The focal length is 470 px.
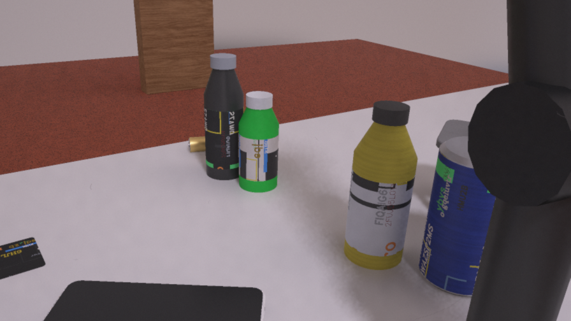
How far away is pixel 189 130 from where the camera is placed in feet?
9.41

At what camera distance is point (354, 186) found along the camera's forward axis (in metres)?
0.41

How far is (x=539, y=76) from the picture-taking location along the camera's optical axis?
7.75 inches

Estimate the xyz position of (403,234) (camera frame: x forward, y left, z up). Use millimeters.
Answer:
(421, -106, -66)

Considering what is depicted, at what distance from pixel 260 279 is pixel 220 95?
22.8cm

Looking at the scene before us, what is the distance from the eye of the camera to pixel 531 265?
0.715 feet

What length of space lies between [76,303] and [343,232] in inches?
9.98

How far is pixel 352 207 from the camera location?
1.371ft

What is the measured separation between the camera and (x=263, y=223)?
19.34 inches

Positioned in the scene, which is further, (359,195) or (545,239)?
(359,195)

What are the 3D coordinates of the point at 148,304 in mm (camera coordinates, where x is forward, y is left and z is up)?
(360, 105, -110)

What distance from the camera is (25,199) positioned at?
52.0cm

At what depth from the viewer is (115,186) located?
55.5 cm

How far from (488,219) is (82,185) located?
1.449 ft

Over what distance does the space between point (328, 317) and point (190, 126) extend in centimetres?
266.2

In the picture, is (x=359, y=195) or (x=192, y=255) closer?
(x=359, y=195)

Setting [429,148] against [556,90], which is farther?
[429,148]
